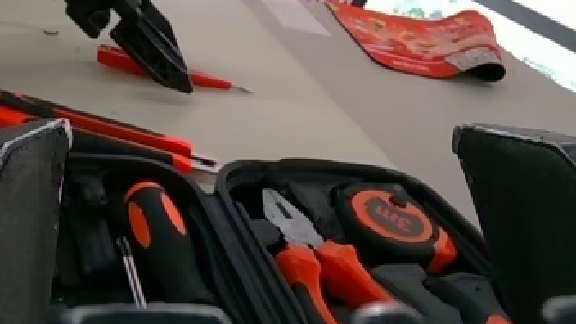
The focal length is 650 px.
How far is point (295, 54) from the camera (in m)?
0.628
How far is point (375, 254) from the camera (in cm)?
32.0
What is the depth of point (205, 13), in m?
0.671
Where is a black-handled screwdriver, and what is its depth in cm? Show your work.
Location: (166, 252)
Endpoints: (138, 258), (190, 238)
Apparent size = √((190 − 138)² + (258 − 238)²) = 56 px
Actual size ≈ 2.4 cm
Depth = focal length × actual size ÷ apparent size = 650 × 2.4 ÷ 56 = 27.9 cm
